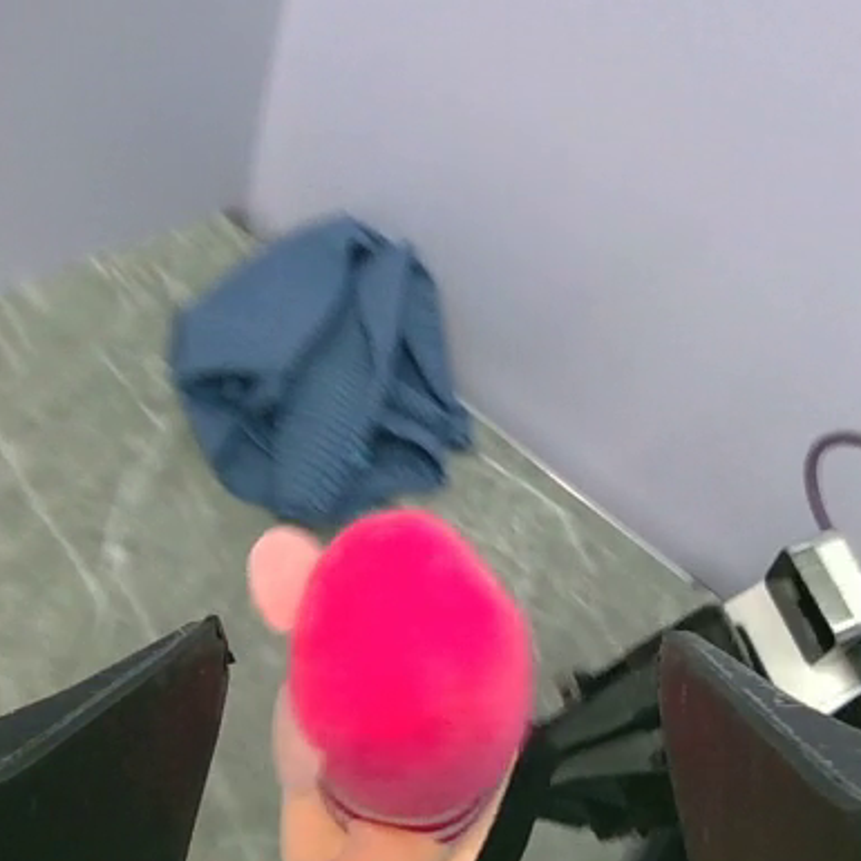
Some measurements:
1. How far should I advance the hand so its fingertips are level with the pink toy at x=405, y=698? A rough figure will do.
0.03 metres.
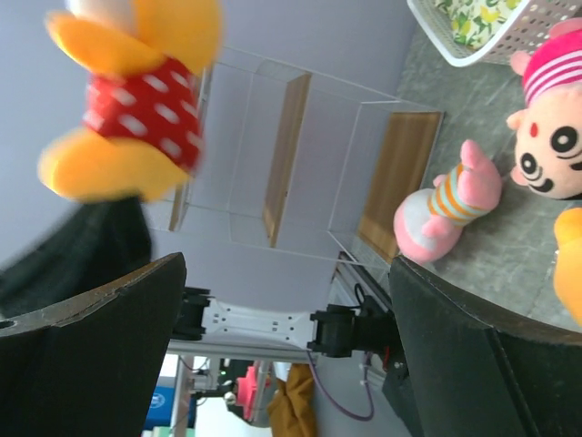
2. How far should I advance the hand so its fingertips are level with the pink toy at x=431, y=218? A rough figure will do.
0.23 metres.
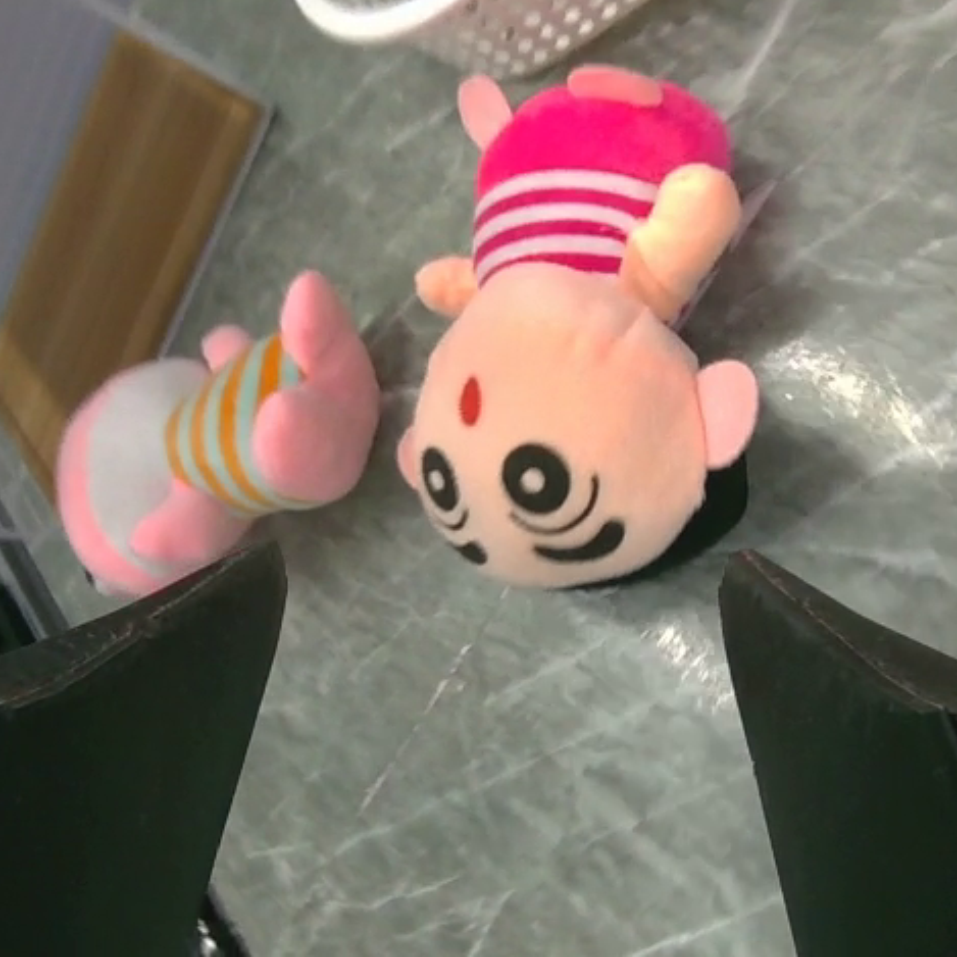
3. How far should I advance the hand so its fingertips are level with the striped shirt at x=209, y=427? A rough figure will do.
0.15 metres.
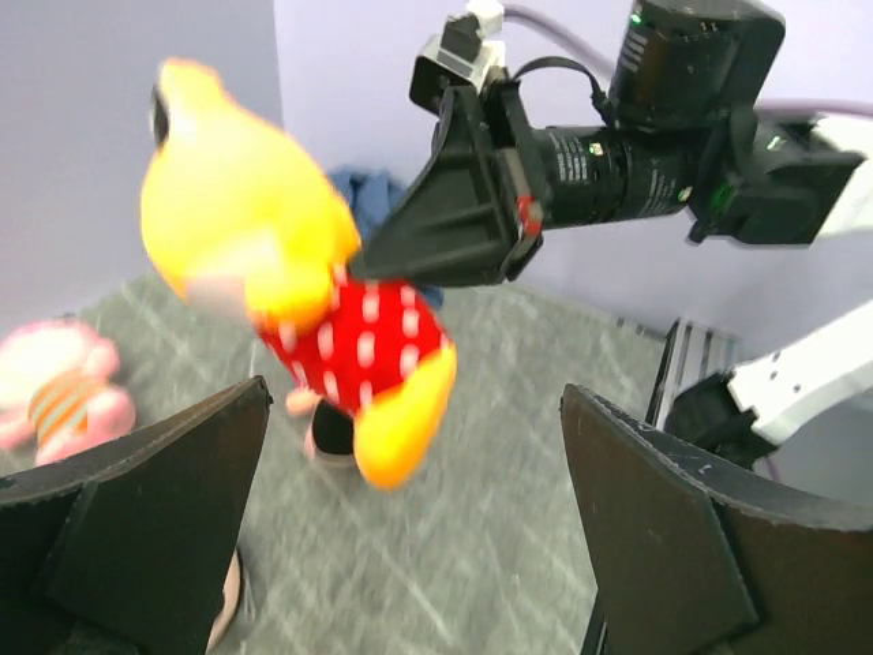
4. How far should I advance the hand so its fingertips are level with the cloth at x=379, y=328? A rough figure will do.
0.07 metres.
